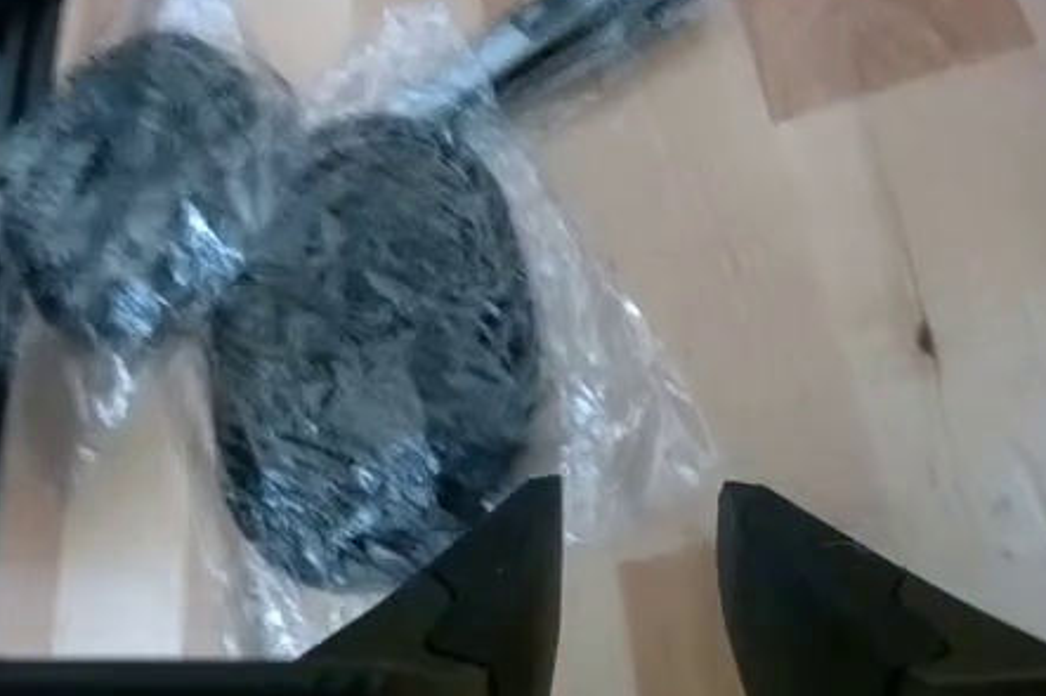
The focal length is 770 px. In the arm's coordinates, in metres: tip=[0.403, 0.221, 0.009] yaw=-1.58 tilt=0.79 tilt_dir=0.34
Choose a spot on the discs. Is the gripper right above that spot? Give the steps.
Discs: at (378, 336)
Going straight down, the gripper lands at: (665, 527)
Error right in the picture ≈ -0.048 m
Error up in the picture ≈ 0.035 m
Picture right, in the arm's axes = (cos(yaw), sin(yaw)) = (cos(-1.58), sin(-1.58)) = (-0.009, -1.000)
Picture up, in the arm's axes = (-sin(yaw), cos(yaw)) = (1.000, -0.009)
Move = error right × picture right + error up × picture up = -0.048 × (-0.009, -1.000) + 0.035 × (1.000, -0.009) = (0.035, 0.048) m
Target = tip + move = (0.403, 0.221) + (0.035, 0.048) = (0.438, 0.269) m
Distance to move = √(0.035² + 0.048²) = 0.059 m
Lined up (within 0.02 m)? 0.059 ≥ 0.02, so no
